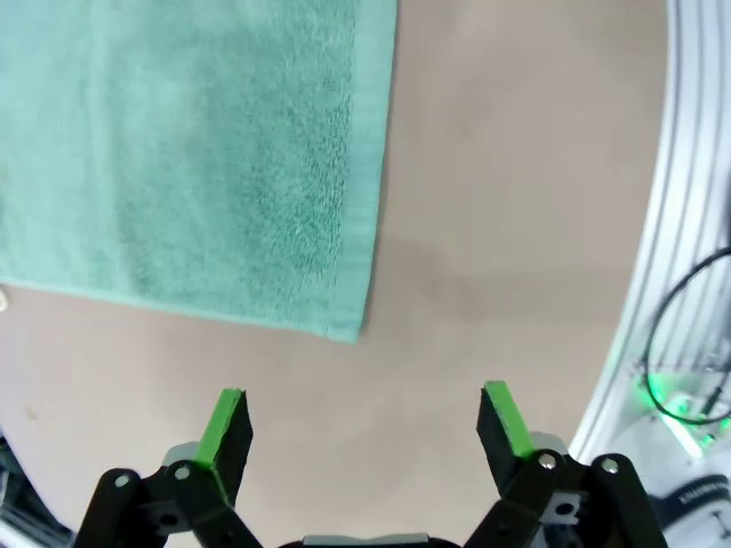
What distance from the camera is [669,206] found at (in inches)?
12.44

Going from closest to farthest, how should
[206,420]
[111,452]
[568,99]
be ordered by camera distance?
[568,99], [206,420], [111,452]

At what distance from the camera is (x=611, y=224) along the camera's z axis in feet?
0.640

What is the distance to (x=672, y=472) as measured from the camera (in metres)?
0.313

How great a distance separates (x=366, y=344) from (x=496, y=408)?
0.126m

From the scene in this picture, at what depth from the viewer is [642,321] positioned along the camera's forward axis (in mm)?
363

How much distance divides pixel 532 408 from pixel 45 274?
0.359m

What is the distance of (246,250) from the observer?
0.732 feet

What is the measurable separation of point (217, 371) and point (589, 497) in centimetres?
23.2

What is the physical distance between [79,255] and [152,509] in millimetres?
221

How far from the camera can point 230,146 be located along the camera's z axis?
0.201 meters

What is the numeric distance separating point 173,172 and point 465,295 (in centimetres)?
17.5

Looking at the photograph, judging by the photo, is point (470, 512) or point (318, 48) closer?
point (318, 48)

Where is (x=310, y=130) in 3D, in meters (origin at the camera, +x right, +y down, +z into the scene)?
(-0.026, -0.075, 0.195)

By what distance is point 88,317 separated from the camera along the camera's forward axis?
25.6cm

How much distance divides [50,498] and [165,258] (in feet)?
1.555

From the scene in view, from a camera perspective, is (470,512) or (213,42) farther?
(470,512)

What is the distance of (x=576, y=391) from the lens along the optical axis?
9.32 inches

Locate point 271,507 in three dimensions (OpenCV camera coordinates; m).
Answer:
(-0.079, 0.192, 0.313)

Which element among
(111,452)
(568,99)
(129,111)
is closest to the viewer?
(568,99)

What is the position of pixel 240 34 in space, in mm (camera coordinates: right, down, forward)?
(-62, -125, 178)

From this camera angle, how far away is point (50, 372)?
0.287 metres

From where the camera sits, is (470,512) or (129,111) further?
(470,512)
